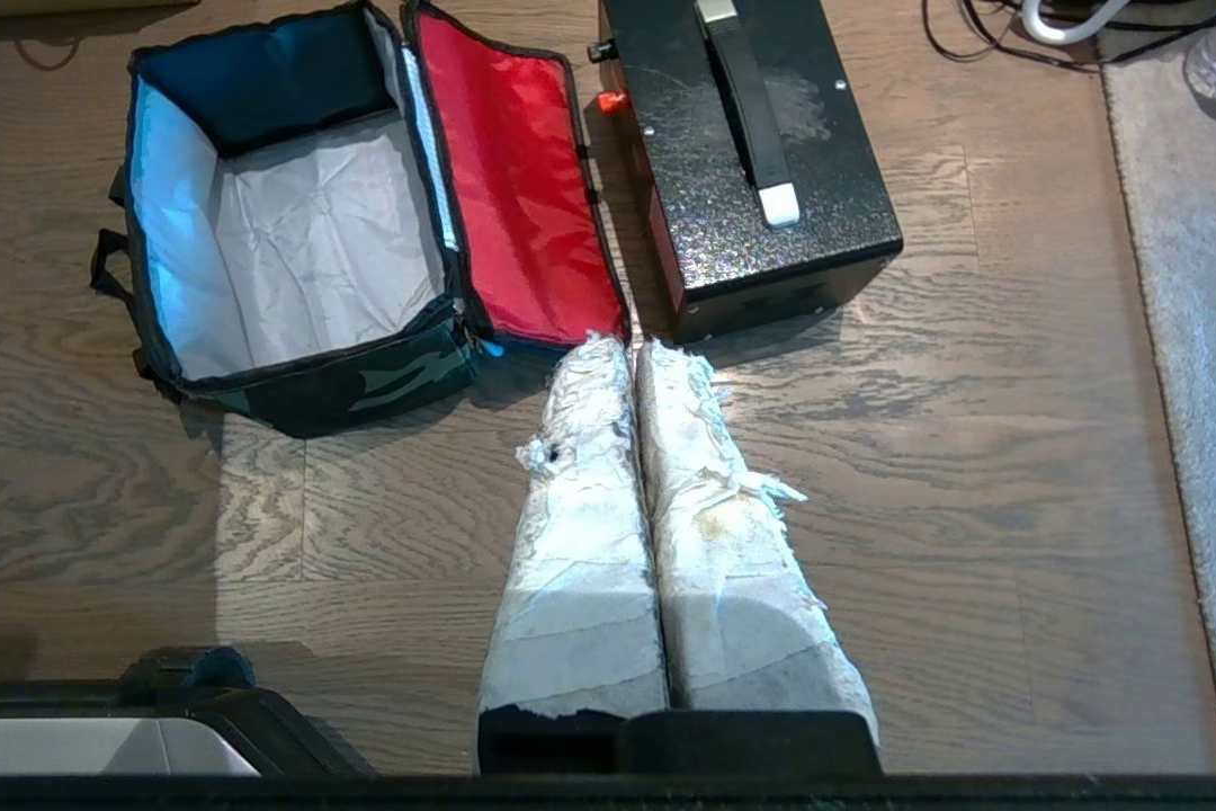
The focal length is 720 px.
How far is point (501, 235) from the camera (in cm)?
54.8
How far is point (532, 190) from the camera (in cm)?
62.8
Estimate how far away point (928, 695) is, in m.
0.566
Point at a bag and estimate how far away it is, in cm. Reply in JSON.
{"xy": [363, 240], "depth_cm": 65.3}
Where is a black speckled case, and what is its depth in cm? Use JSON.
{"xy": [752, 274], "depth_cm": 49.3}
